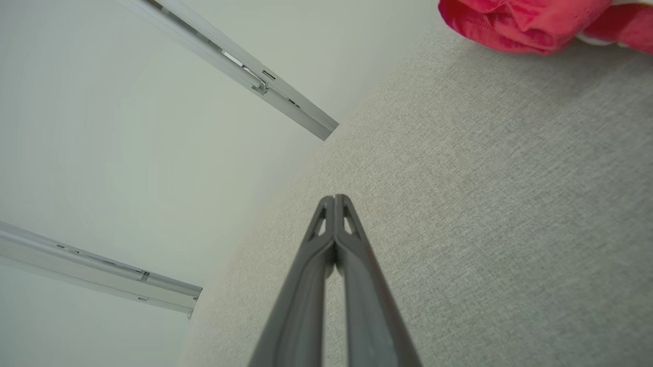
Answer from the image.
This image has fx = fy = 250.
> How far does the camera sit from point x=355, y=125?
364mm
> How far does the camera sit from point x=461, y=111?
207mm
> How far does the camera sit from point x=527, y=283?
123mm
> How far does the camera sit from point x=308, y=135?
769mm
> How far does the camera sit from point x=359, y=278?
66mm
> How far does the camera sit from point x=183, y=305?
1156mm
